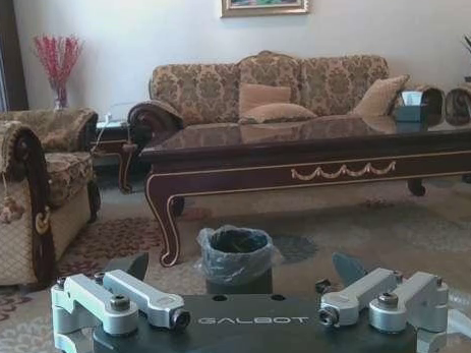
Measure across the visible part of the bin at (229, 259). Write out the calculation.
Real span ≈ 21.1 cm
Opposite edges: (202, 259), (273, 259)
Span in the image = 273 - 202 = 71 px
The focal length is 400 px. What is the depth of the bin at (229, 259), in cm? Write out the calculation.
Distance from the camera = focal length · real span / span in the image = 400 · 21.1 / 71 = 118.9 cm
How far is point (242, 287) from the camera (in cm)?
119.3
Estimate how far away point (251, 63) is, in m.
3.461
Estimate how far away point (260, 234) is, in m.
1.341
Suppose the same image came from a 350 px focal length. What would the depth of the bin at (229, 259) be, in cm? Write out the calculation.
Distance from the camera = focal length · real span / span in the image = 350 · 21.1 / 71 = 104.0 cm
